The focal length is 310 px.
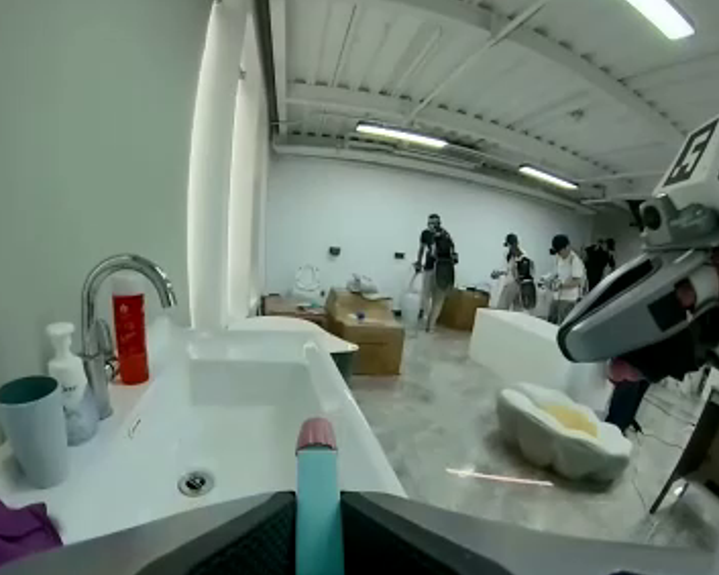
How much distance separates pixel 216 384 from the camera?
27.21 inches

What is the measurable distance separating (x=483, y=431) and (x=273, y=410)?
1.882 m

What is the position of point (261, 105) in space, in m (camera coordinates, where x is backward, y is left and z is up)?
(-2.906, 0.948, 1.901)

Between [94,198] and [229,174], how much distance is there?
119.3 centimetres

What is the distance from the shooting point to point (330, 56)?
107.39 inches

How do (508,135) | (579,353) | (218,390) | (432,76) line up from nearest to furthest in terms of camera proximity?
1. (579,353)
2. (218,390)
3. (432,76)
4. (508,135)

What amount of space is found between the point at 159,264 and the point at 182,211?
0.400 m

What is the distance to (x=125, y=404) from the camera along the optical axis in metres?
0.420

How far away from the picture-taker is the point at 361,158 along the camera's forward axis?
4577 millimetres

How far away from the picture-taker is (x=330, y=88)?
3362 millimetres

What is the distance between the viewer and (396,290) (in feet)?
16.487

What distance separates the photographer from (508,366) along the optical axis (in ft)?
9.961

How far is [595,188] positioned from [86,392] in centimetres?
681.3

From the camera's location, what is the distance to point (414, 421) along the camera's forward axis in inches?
81.55

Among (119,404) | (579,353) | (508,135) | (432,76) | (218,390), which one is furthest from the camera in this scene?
(508,135)

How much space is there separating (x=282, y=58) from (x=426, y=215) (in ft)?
10.429

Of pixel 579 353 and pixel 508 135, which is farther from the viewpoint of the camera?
pixel 508 135

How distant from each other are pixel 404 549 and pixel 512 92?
13.221 feet

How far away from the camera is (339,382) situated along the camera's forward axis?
2.046ft

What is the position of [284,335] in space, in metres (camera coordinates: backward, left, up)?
(-0.934, 0.236, -0.148)

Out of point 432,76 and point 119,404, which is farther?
point 432,76

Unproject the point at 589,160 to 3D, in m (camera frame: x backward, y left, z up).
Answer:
(-4.322, -3.655, 2.126)

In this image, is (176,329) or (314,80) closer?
(176,329)
